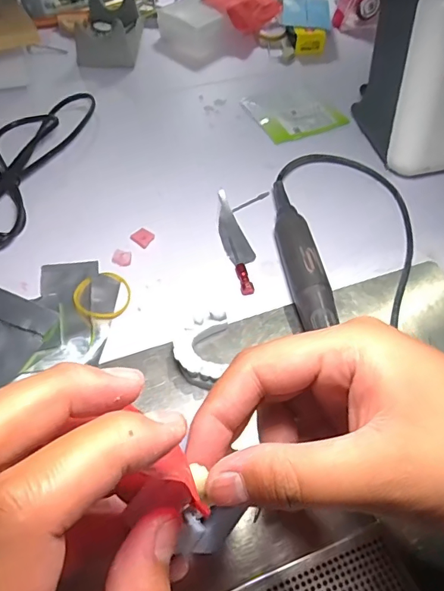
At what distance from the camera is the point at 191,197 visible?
1.309 feet

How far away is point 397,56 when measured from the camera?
1.215 feet

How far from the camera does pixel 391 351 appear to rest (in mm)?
173

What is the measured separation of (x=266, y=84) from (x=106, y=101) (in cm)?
17.9

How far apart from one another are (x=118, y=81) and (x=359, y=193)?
29.2 cm

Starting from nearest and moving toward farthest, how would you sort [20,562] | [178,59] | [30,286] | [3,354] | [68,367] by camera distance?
[20,562] < [68,367] < [3,354] < [30,286] < [178,59]

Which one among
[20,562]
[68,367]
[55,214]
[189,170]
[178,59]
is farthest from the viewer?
[178,59]

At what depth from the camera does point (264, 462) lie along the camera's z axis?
0.165 meters

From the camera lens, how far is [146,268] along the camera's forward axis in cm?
35.7

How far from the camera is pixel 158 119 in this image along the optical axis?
1.521ft

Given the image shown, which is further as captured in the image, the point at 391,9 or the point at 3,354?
the point at 391,9

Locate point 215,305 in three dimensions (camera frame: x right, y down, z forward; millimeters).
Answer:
(-5, 7, 342)

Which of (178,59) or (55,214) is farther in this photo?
(178,59)

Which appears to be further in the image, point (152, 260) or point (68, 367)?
point (152, 260)

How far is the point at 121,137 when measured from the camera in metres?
0.444

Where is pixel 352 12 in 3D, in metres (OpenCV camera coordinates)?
(0.166, -0.360, 0.577)

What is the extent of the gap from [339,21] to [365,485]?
603mm

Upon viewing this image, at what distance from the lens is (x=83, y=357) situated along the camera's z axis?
1.008 ft

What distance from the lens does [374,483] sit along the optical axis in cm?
15.3

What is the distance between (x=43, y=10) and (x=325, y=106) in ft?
1.229

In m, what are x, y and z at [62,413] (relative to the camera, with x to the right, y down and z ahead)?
(-0.047, 0.035, 0.135)

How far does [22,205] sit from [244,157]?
0.667ft

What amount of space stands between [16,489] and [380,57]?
0.423 metres
